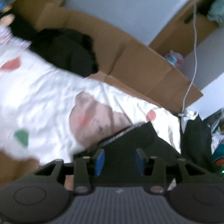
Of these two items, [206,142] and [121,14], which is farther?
[206,142]

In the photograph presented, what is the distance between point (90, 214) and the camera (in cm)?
3.9

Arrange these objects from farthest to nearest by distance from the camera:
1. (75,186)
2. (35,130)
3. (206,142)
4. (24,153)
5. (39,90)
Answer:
1. (206,142)
2. (39,90)
3. (35,130)
4. (24,153)
5. (75,186)

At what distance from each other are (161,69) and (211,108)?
41.3cm

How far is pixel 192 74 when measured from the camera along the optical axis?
0.63 meters

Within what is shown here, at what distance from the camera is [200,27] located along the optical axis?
0.53 m

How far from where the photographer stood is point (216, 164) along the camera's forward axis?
20.16 inches

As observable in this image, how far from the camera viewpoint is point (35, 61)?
376 mm

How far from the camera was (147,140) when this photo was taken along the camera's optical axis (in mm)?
425

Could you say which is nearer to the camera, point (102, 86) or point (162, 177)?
point (162, 177)

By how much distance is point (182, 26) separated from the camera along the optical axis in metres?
0.58

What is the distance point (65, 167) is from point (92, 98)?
377mm

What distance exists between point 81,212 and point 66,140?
0.32m

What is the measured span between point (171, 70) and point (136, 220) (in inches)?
23.34

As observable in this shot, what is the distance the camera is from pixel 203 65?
1.843 ft

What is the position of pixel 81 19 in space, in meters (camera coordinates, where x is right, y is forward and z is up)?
(-0.136, 0.438, 0.400)

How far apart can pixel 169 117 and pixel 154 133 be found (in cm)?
19.9

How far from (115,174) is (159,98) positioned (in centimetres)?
48.3

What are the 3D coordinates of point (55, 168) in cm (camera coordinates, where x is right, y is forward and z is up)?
(-4.0, 7.8, -3.9)

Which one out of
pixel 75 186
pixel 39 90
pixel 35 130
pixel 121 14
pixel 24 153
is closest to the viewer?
pixel 75 186

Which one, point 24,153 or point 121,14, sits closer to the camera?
point 24,153

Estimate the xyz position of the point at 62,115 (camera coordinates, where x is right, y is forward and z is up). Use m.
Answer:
(-0.149, 0.370, -0.010)

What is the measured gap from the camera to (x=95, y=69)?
0.56 metres
